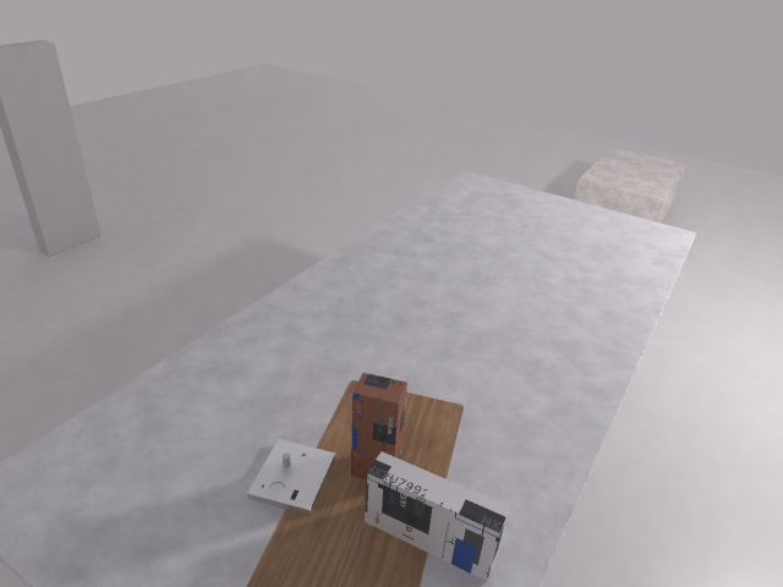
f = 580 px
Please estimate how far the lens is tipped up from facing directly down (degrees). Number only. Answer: 57
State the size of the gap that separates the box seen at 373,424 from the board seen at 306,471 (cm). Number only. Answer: 4
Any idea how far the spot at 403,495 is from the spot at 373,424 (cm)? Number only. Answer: 13
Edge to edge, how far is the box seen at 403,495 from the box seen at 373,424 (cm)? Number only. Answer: 4
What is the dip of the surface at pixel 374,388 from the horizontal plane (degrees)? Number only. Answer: 0
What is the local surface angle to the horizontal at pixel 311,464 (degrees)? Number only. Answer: 1
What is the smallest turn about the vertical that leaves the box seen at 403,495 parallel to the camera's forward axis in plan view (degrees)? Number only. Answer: 65
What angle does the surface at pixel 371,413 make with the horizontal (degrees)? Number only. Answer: 90
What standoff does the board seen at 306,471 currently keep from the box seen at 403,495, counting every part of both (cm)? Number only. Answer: 9
